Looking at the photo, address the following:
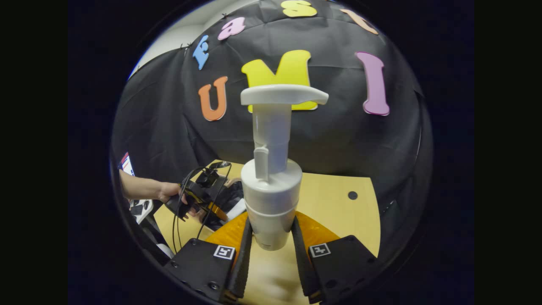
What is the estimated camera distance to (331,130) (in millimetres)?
585

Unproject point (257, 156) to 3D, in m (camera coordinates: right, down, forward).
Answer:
(-0.007, -0.005, 0.076)

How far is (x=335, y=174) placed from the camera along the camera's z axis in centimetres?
70.8

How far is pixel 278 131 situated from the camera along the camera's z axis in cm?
7.0

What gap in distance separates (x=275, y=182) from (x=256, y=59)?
749mm

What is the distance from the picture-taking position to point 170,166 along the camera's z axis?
2.843 ft

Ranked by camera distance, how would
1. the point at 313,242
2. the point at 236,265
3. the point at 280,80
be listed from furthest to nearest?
the point at 280,80
the point at 313,242
the point at 236,265

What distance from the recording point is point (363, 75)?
1.190 feet

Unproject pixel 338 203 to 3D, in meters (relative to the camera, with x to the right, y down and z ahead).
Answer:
(0.293, 0.186, 0.518)

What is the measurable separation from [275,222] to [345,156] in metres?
0.664

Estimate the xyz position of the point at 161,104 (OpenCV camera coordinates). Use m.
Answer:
(-0.784, -0.501, 0.681)

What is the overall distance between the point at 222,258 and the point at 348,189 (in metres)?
0.650

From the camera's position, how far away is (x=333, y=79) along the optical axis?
44.0 cm

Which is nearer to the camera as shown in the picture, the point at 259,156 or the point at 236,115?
the point at 259,156

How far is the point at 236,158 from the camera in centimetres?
92.1

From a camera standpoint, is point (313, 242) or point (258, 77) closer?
point (313, 242)

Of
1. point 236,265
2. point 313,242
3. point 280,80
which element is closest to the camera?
point 236,265

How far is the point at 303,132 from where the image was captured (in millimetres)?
641

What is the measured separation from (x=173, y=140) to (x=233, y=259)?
3.412 ft

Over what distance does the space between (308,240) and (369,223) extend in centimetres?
49.7

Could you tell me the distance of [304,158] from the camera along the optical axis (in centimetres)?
72.4

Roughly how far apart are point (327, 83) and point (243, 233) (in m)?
0.649

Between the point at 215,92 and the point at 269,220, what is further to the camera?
the point at 215,92
